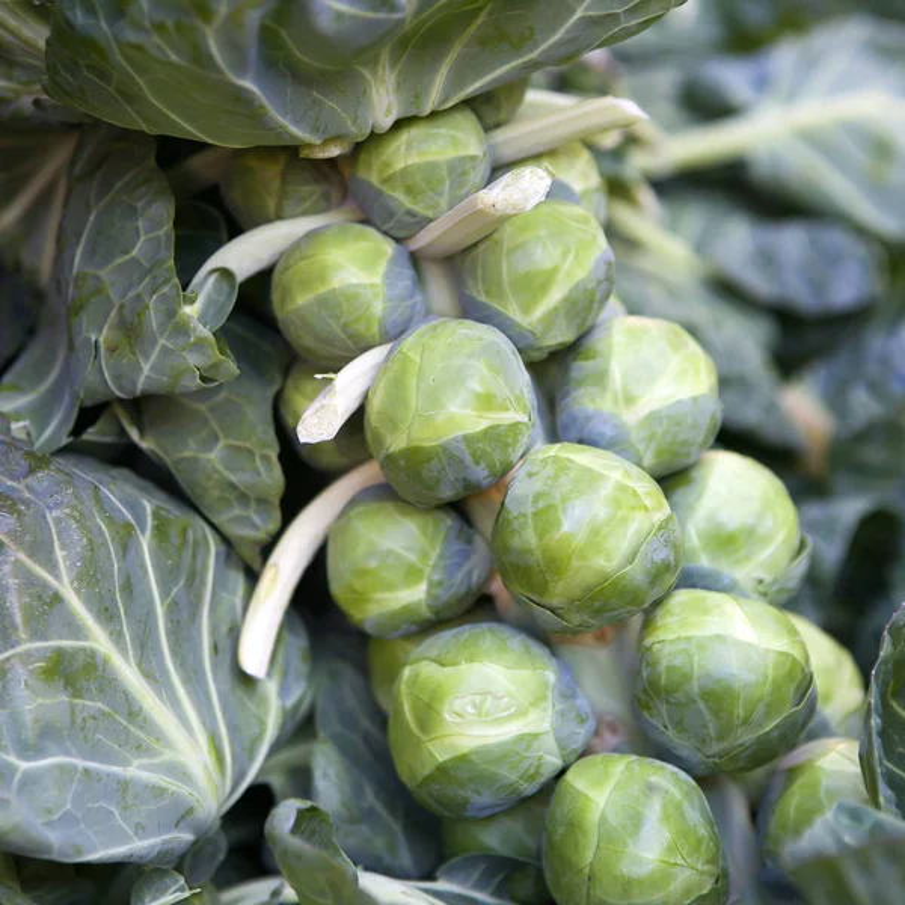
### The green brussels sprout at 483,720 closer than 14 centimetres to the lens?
no

